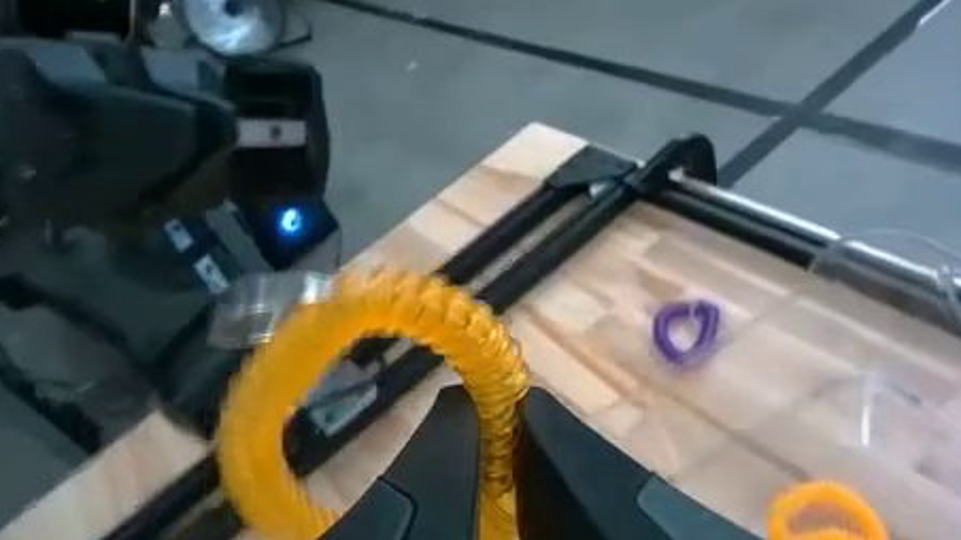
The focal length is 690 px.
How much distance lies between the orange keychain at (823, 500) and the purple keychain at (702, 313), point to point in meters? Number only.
0.159

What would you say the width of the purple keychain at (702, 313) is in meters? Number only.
0.043

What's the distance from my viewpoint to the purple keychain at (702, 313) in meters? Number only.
0.495

